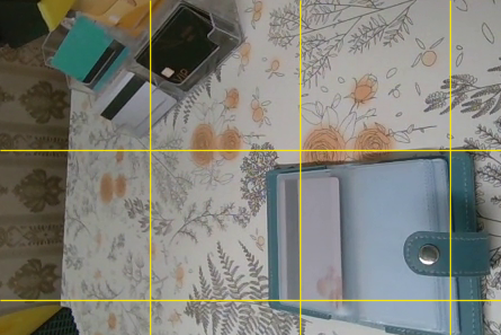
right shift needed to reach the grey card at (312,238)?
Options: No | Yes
Yes
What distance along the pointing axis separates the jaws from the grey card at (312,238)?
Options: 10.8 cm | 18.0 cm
18.0 cm
